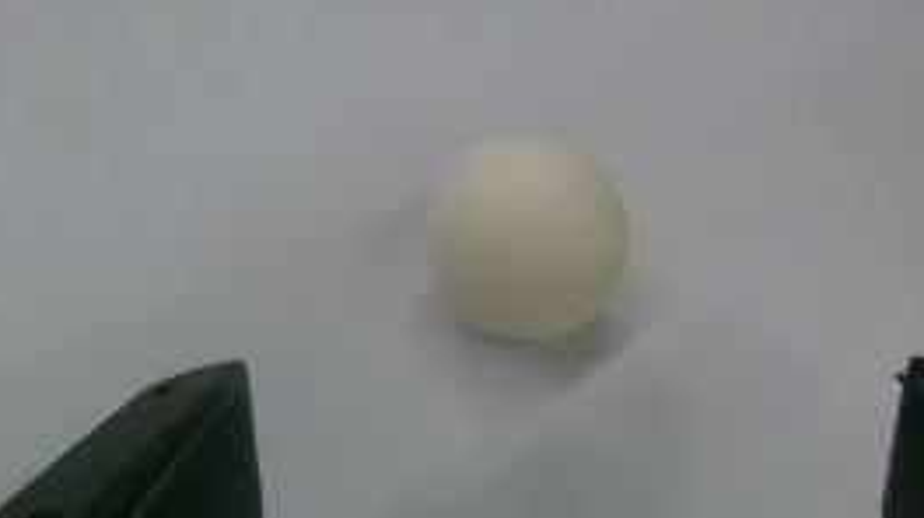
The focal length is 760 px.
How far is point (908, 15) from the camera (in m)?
0.256
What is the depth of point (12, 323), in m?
0.149
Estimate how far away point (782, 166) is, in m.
0.202
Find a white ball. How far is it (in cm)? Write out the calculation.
Location: (530, 236)
Endpoints: (428, 238), (628, 238)
Size in the image = 628 - 428 = 200 px
Real size ~ 3.7 cm
Depth = focal length * real size / size in the image = 760 * 3.7 / 200 = 14.1 cm
